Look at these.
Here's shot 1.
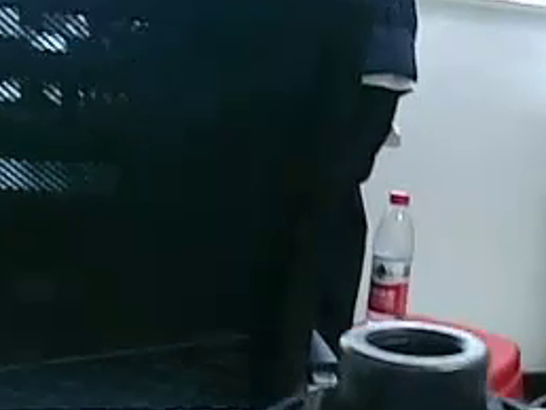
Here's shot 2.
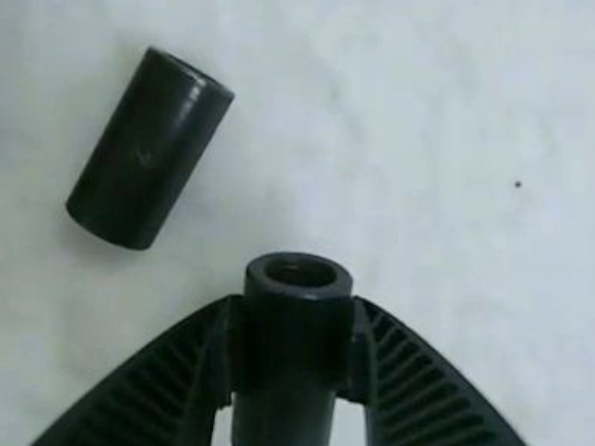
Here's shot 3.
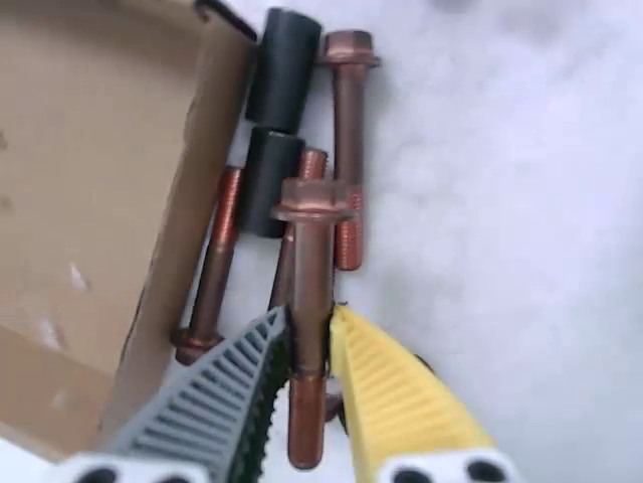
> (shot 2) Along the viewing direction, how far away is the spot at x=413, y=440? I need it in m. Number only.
0.09
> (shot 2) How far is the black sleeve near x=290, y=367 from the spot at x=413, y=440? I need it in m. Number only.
0.03
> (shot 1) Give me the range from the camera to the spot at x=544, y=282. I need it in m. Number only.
1.88
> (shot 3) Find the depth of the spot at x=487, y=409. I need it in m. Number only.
0.17
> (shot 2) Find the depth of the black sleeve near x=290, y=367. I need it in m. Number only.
0.12
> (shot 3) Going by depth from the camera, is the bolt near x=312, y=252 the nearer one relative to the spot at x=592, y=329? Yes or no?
Yes
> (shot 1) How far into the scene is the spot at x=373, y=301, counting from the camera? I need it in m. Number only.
1.31
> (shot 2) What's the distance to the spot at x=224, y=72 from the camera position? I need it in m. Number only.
0.14
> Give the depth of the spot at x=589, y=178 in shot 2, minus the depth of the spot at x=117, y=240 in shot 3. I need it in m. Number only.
-0.04
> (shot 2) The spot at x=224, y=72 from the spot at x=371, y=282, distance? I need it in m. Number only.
0.05
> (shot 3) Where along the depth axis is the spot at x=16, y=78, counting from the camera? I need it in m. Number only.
0.18
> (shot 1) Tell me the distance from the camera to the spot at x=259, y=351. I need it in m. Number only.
0.72
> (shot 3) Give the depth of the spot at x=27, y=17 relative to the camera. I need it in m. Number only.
0.18
